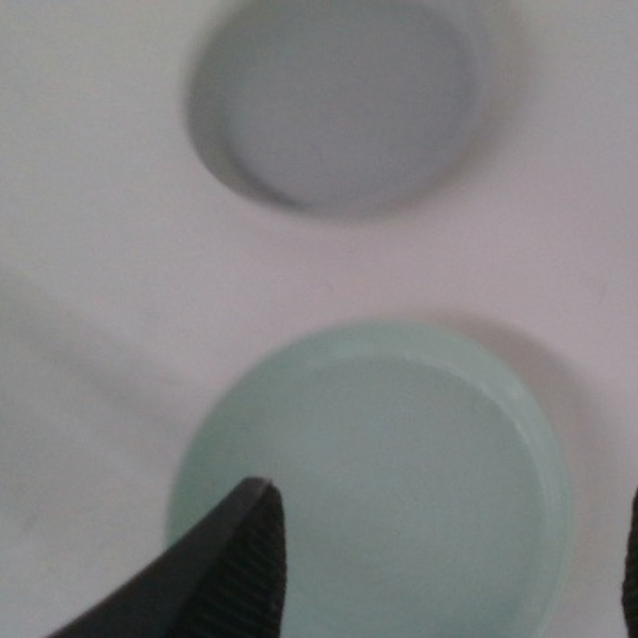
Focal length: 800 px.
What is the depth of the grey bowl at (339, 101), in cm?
49.4
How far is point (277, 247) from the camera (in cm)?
44.7
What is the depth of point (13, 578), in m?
0.392
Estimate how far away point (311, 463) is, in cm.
38.3
